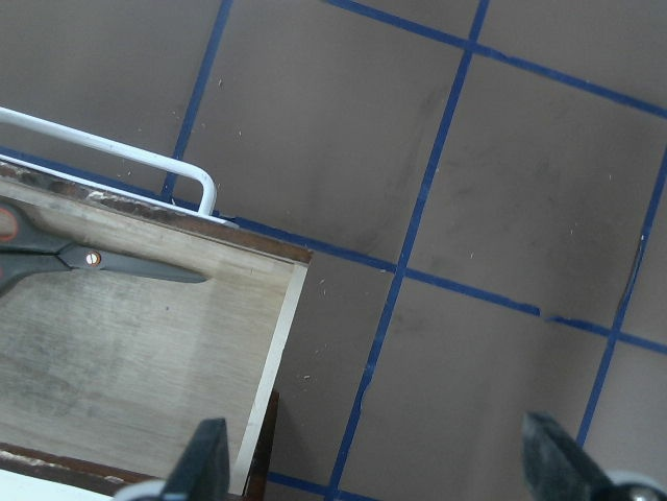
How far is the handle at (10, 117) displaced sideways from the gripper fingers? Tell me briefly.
Just about 22.6 cm to the left.
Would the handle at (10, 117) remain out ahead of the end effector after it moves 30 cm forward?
nope
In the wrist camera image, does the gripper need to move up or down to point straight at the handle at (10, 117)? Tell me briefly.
Up.
